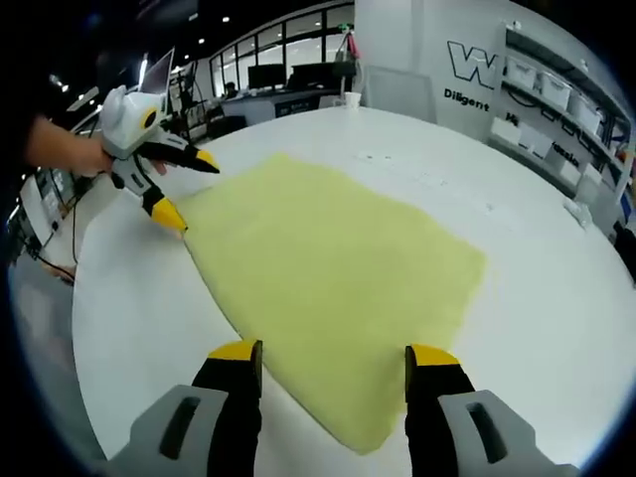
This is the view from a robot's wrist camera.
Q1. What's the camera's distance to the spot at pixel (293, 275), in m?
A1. 0.174 metres

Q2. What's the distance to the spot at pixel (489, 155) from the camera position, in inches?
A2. 18.9 inches

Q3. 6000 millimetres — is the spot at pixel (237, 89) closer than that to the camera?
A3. Yes

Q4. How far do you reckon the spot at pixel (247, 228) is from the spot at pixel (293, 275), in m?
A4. 0.085 metres

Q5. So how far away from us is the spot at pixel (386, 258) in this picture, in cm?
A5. 18.7 centimetres

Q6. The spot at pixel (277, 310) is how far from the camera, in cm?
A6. 15.1 centimetres

